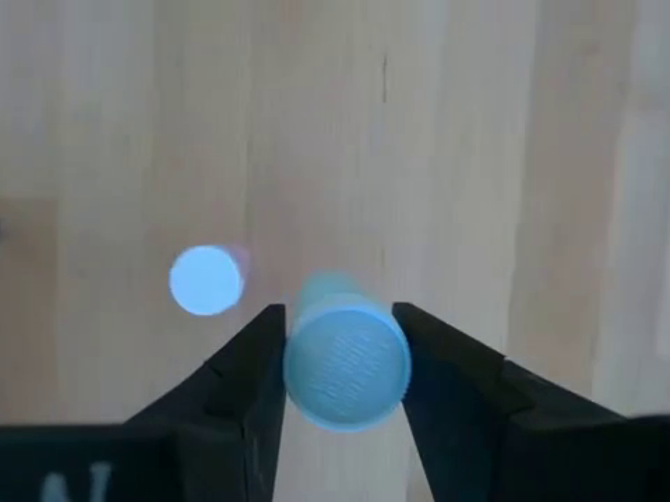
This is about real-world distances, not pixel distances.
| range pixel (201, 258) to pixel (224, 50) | 0.115 meters |
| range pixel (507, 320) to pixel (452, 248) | 0.048 meters |
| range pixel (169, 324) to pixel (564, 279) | 0.207 meters |
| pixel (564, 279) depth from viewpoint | 0.244 meters |
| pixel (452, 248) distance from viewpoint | 0.236 meters |
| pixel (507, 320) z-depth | 0.242 meters |
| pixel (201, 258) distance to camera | 0.164 meters |
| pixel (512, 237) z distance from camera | 0.239 meters |
